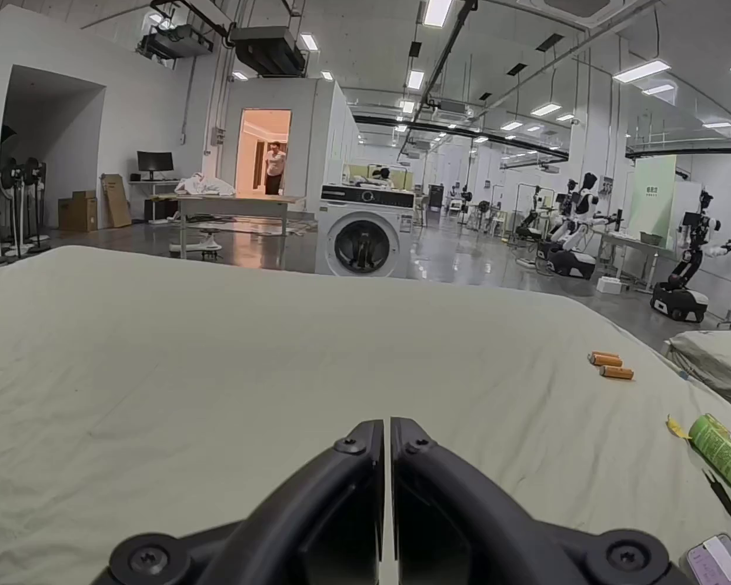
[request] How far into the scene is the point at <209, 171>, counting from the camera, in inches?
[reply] That's 240.2 inches.
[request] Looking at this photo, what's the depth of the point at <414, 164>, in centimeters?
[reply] It's about 767.3 centimeters away.
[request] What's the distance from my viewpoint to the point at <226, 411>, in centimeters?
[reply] About 38.1 centimeters.
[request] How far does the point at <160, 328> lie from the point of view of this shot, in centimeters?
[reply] It's 56.0 centimeters away.
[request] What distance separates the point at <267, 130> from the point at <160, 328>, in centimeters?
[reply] Looks like 725.2 centimeters.
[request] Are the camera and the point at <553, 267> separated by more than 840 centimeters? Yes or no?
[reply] No
